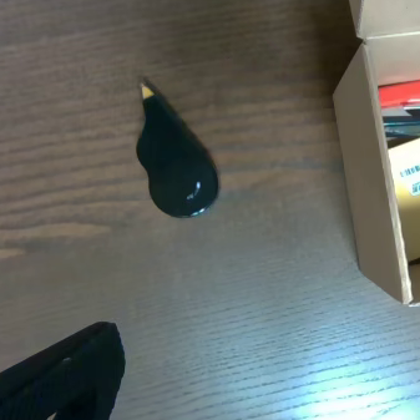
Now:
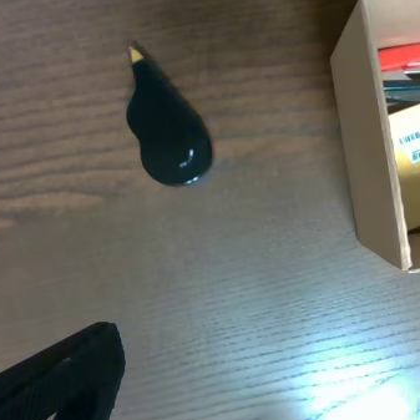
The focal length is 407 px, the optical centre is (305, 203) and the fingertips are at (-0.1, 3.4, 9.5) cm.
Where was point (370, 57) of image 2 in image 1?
[371, 97]
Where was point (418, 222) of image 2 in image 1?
[418, 253]
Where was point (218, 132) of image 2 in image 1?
[224, 165]
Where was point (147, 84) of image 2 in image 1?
[157, 119]
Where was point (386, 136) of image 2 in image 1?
[387, 171]
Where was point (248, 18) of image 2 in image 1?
[254, 56]
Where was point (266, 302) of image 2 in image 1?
[269, 331]
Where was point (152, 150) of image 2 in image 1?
[160, 183]
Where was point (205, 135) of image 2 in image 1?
[211, 167]
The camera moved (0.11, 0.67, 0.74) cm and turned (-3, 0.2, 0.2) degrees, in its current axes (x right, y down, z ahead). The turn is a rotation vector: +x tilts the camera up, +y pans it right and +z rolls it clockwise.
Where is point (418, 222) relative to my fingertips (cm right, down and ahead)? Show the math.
Same point in image 1: (418, 253)
Lens distortion: small
Without the rotation = (418, 253) rotated by (3, -0.2, -0.2) degrees = (416, 231)
Parallax in y = 231 - 222 = 9 px, too small to triangulate
Depth: about 28.3 cm
Right of the camera = (x - centre x) * depth / focal length = (418 - 305) * 28.3 / 407 = 7.9 cm
Down from the camera = (y - centre y) * depth / focal length = (222 - 203) * 28.3 / 407 = 1.3 cm
From the fingertips = (right, down, depth) - fingertips = (7.9, 1.3, 28.3) - (-0.1, 3.4, 9.5) = (8.0, -2.1, 18.8) cm
Between the fingers? no
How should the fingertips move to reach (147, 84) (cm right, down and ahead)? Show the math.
Same point in image 1: (157, 119)
Lens distortion: small
Without the rotation = (157, 119) rotated by (3, -0.2, -0.2) degrees = (153, 97)
Parallax in y = 97 - 84 = 13 px
Pixels from centre = 97 - 203 = -106 px
Depth = (focal length * move down - pixels from centre * move ahead) / parallax = (407 * 0.67 - (-106) * 0.74) / 13 = (272.69 - (-78.44)) / 13 = 351.13 / 13 = 27.0 cm
Right of the camera = (x - centre x) * depth / focal length = (147 - 305) * 27.0 / 407 = -10.5 cm
Down from the camera = (y - centre y) * depth / focal length = (84 - 203) * 27.0 / 407 = -7.9 cm
From the fingertips = (right, down, depth) - fingertips = (-10.5, -7.9, 27.0) - (-0.1, 3.4, 9.5) = (-10.4, -11.3, 17.5) cm
Between the fingers? no
